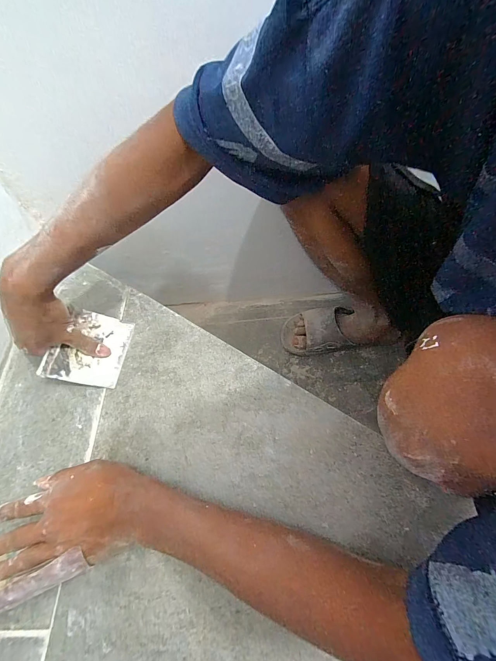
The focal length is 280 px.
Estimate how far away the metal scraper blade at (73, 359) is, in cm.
37.7
